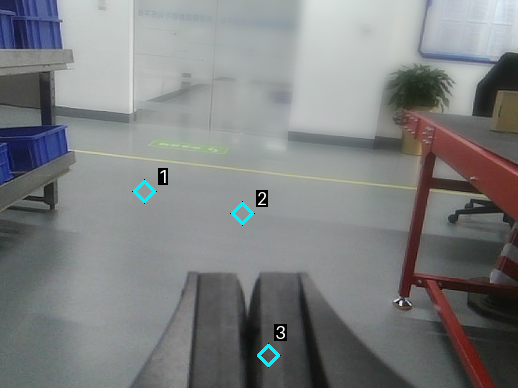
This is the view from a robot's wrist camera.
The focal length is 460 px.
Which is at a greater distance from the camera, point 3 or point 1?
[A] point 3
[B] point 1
[B]
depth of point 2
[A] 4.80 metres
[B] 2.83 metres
[B]
